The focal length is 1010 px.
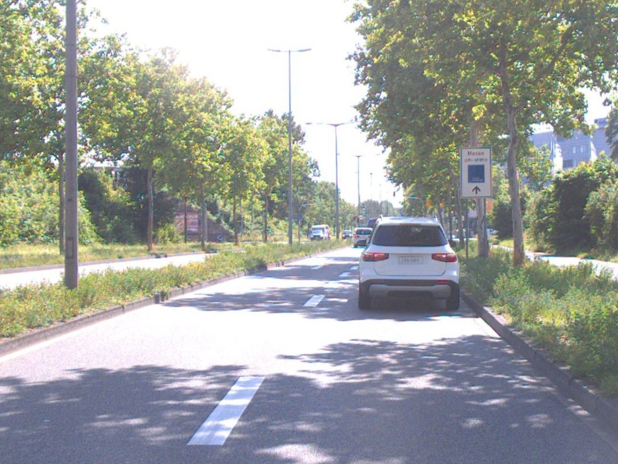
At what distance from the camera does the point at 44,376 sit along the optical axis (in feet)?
32.9

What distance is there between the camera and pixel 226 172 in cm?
7838

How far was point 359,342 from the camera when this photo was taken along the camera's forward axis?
501 inches

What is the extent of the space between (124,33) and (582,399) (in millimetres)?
38345

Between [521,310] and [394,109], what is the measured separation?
26.5 metres

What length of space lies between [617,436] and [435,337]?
6386 mm

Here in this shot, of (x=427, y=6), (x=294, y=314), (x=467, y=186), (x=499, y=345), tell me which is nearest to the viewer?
(x=499, y=345)

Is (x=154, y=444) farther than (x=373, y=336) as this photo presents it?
No

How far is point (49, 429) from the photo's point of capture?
7.57 meters

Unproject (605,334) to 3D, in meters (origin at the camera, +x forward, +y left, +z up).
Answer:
(9.49, -2.83, -0.93)

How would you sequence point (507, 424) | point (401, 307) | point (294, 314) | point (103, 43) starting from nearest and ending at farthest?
point (507, 424) → point (294, 314) → point (401, 307) → point (103, 43)

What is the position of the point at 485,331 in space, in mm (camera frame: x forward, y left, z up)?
(14185, -2507, -1336)

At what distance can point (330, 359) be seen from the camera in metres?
11.3

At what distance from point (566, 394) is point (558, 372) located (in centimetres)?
97

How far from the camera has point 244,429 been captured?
7.49 metres

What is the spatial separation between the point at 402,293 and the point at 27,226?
186 feet

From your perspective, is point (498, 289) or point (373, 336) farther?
point (498, 289)

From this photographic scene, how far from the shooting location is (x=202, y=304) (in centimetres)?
1870

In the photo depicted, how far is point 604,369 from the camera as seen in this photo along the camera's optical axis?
877cm

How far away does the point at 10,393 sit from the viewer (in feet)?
30.2

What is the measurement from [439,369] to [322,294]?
10.9m

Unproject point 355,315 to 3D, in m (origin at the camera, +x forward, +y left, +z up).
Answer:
(16.60, -0.78, -1.31)

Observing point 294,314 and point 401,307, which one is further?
point 401,307
